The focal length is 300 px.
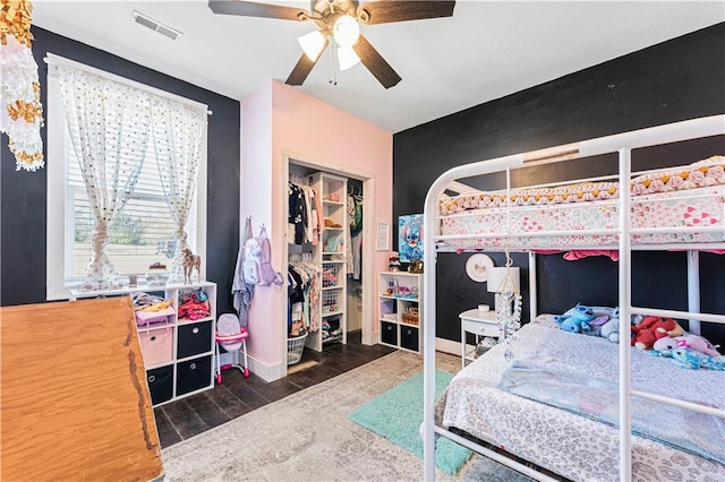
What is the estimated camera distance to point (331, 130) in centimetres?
328

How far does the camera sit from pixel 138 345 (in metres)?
0.75

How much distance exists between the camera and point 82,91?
2.22 metres

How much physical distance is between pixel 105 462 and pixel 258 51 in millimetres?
2645

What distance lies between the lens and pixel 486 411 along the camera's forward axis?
123 cm

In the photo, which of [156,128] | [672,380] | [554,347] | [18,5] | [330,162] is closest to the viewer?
[18,5]

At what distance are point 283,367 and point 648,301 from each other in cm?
305

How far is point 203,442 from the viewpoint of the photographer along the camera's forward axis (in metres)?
1.83

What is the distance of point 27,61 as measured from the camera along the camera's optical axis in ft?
3.53

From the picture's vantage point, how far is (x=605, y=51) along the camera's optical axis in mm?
2373

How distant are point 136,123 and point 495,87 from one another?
324cm

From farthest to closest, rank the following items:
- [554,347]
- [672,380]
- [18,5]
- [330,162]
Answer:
[330,162], [554,347], [672,380], [18,5]

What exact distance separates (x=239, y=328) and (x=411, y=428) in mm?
1787

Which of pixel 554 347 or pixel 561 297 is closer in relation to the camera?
pixel 554 347

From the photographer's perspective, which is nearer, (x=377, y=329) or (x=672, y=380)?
(x=672, y=380)

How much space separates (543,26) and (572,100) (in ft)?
2.92

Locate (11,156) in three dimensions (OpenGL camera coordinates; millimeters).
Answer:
(-2342, 564, -1995)

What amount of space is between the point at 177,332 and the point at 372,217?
7.74 feet

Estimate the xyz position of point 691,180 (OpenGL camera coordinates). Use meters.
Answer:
(1.05, 0.19, -0.95)

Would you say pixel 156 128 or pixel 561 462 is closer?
pixel 561 462

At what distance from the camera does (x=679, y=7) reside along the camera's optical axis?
6.32ft

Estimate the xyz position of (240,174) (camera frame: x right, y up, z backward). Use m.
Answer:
(-1.27, 0.69, -3.12)

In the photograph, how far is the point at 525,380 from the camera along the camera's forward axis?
4.17 ft
